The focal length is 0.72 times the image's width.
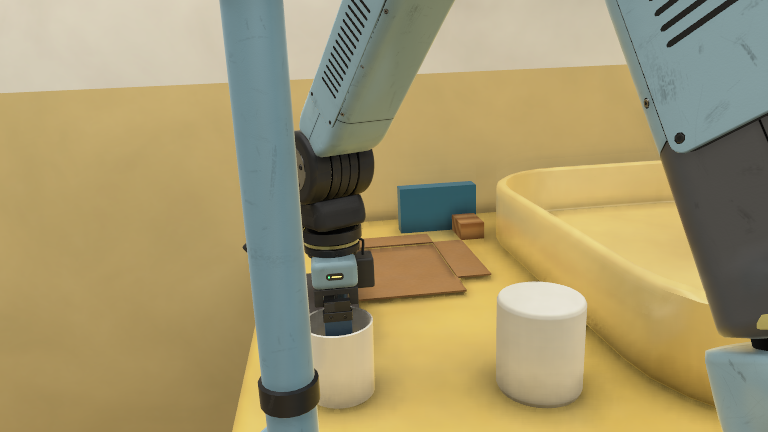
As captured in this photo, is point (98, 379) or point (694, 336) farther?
point (98, 379)

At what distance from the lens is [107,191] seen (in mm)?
1252

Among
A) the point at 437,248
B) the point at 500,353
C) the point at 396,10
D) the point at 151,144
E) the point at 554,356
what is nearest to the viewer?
the point at 396,10

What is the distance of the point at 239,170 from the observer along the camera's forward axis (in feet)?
0.98

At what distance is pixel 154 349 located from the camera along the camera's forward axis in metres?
1.36

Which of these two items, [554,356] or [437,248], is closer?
[554,356]

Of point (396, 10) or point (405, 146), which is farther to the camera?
point (405, 146)

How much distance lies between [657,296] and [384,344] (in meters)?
0.34

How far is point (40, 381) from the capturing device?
134.5 cm

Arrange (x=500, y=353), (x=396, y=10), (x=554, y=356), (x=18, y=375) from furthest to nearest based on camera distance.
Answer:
(x=18, y=375) > (x=500, y=353) > (x=554, y=356) > (x=396, y=10)

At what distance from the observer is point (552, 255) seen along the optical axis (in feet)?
2.86

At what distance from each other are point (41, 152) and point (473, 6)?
100.3 centimetres

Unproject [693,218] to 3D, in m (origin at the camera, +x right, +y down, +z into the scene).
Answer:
(0.111, 0.001, 0.201)

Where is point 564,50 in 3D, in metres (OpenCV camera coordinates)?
(0.421, -0.386, 1.302)

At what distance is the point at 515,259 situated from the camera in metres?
1.05

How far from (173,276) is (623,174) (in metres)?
1.08

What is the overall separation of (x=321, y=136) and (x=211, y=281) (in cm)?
89.5

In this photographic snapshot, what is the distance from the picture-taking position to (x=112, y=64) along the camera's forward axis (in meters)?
1.19

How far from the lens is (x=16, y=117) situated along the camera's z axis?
3.905 ft

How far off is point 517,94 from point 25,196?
1.14m

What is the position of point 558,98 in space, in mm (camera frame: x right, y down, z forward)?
(416, -280, 1329)

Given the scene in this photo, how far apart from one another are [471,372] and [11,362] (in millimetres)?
1196

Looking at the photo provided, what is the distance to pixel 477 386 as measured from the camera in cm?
64.2
